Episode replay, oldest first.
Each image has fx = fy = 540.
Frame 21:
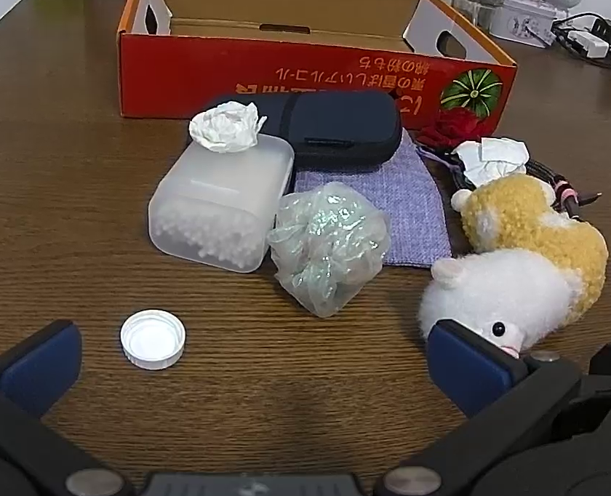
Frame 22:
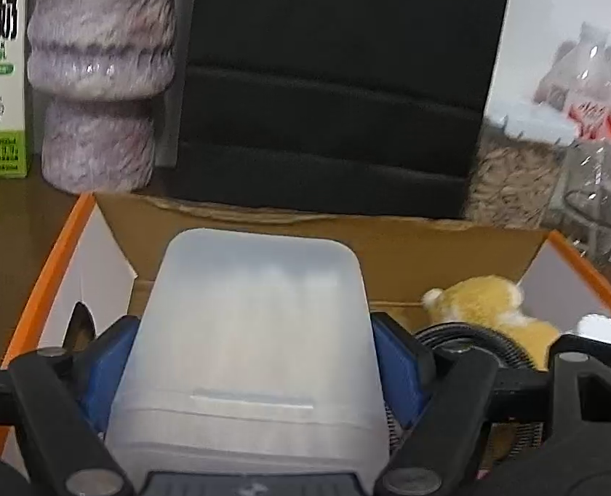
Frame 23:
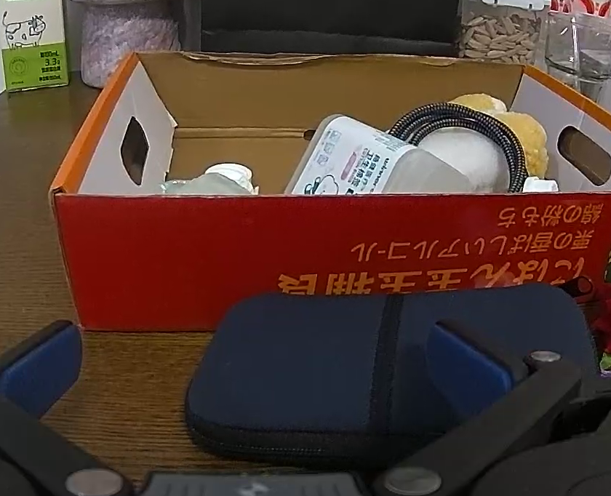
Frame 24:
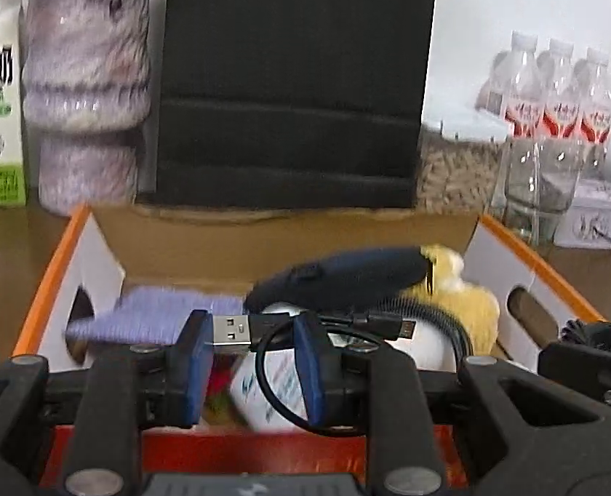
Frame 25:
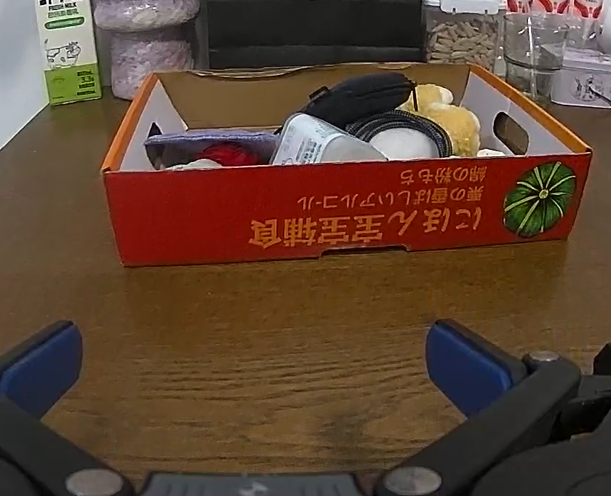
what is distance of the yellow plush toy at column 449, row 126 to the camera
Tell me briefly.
About 16.8 in from the camera.
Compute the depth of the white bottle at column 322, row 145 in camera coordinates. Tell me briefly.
It's 14.1 in away.
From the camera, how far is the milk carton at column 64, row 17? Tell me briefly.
About 23.2 in.
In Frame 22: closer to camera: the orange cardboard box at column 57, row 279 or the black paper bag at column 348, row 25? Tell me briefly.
The orange cardboard box is the nearer one.
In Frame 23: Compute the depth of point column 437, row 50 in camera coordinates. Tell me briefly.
Around 20.5 in.
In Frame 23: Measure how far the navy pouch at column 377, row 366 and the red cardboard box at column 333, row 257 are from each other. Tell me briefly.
Around 2.4 in, point to point.
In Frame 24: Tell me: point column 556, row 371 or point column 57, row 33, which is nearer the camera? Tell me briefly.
Point column 556, row 371 is in front.
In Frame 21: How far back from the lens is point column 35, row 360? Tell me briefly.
Somewhere near 4.3 in.
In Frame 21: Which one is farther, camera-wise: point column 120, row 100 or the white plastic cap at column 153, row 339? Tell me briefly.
Point column 120, row 100, by depth.
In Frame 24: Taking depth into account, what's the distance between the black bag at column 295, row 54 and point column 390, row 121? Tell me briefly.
4.5 in
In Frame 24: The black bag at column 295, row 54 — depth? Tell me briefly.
Roughly 19.2 in from the viewpoint.
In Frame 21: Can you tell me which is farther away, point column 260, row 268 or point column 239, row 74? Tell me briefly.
Point column 239, row 74 is further.
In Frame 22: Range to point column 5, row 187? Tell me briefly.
17.8 in.
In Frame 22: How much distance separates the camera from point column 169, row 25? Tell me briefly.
That's 16.7 in.
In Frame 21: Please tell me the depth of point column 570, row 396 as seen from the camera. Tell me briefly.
It's roughly 3.5 in from the lens.
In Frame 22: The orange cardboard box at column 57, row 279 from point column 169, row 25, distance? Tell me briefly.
My estimate is 10.8 in.
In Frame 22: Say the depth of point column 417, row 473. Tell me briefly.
It's roughly 2.6 in from the lens.
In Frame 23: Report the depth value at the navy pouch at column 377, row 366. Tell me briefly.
It's roughly 6.8 in from the lens.
